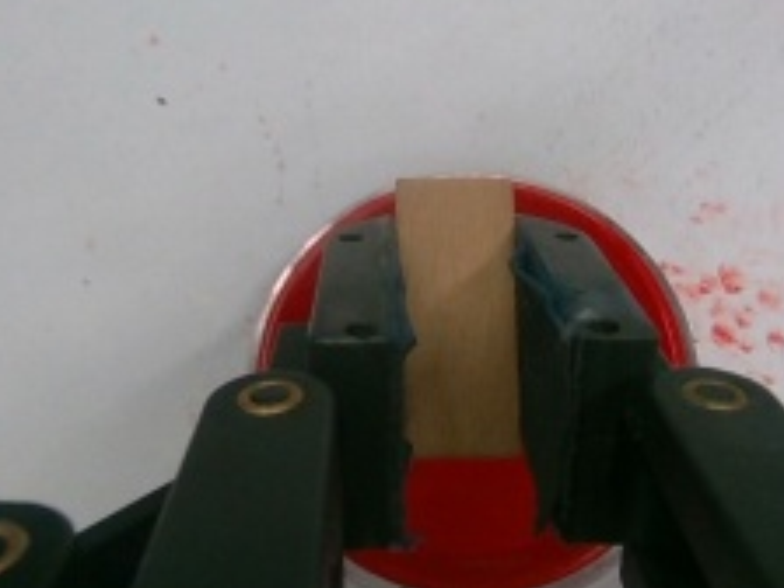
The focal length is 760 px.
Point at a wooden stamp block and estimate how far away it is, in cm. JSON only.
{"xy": [453, 316], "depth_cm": 10.3}
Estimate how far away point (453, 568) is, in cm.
12.6
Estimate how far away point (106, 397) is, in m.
0.153
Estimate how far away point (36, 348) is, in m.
0.156
